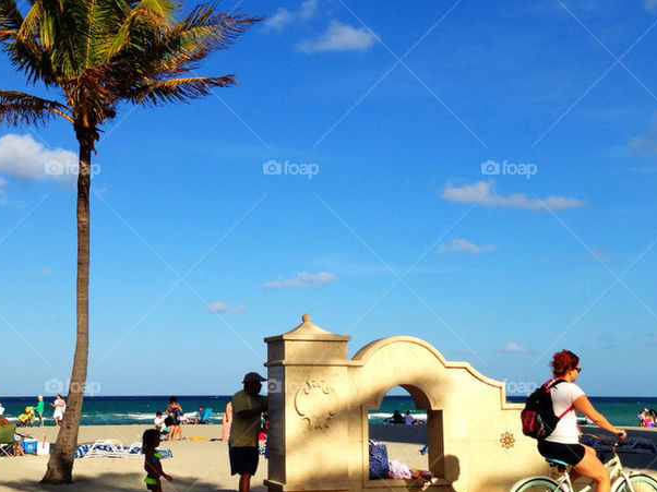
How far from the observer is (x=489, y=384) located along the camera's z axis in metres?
10.7

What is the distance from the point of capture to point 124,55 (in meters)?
16.4

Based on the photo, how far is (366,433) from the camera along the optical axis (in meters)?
10.1

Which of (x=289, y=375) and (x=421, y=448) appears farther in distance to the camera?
(x=421, y=448)

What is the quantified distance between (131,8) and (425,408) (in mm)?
10219

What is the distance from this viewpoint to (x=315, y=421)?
9.73 meters

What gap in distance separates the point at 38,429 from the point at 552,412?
109ft

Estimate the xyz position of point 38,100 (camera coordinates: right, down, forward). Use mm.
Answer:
(-5683, -2849, 16393)

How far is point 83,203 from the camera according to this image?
54.2 ft

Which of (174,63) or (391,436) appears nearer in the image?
(174,63)

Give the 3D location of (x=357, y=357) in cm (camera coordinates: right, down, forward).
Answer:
(34, 132, 1017)

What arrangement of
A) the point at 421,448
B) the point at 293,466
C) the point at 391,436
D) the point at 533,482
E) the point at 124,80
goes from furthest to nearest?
the point at 391,436 → the point at 421,448 → the point at 124,80 → the point at 293,466 → the point at 533,482

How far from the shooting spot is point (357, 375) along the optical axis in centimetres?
1004

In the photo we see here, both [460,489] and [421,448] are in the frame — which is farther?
[421,448]

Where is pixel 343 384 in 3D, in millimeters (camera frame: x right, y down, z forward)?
(164, 1599, 9923)

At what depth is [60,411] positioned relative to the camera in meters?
38.6

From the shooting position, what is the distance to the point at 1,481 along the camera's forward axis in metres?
16.6

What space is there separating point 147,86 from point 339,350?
892 cm

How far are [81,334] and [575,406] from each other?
35.4ft

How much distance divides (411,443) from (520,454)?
18.1 metres

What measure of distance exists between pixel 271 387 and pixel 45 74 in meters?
9.27

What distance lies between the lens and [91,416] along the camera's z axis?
76.9 m

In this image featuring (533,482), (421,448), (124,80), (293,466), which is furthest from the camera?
(421,448)
